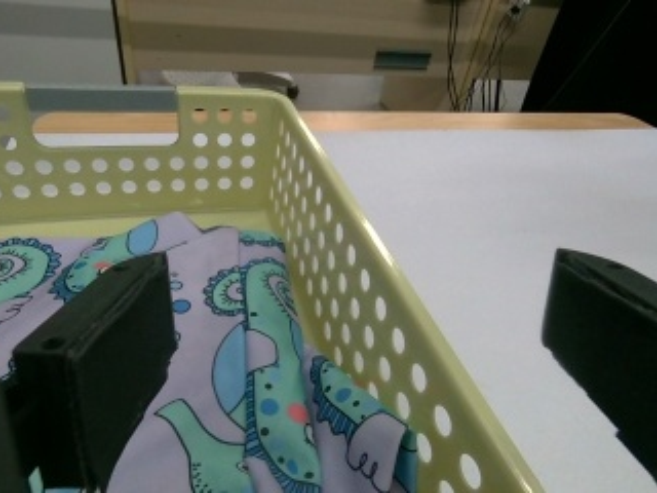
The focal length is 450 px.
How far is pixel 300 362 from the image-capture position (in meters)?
0.18

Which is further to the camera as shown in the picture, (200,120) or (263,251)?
(200,120)

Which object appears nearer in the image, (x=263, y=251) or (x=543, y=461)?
(x=543, y=461)

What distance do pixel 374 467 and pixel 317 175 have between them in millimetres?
133

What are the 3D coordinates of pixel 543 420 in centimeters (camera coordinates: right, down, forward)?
(10.4, 8.4, 21.9)

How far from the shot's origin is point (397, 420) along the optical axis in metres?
0.14

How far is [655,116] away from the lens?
124.6cm

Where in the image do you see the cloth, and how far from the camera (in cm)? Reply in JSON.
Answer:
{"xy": [226, 339], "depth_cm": 18.4}

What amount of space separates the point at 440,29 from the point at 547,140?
118.4cm

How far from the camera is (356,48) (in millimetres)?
1467

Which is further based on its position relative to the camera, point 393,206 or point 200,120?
point 393,206

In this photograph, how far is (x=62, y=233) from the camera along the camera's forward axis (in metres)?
0.27

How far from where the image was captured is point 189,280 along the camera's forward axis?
0.21m

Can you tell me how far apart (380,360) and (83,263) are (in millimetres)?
148

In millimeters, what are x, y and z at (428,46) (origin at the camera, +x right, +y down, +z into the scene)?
(339, -686, 1537)

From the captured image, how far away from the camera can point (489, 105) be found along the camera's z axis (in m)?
1.95

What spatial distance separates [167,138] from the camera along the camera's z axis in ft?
1.23

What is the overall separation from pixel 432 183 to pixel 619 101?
4.169ft
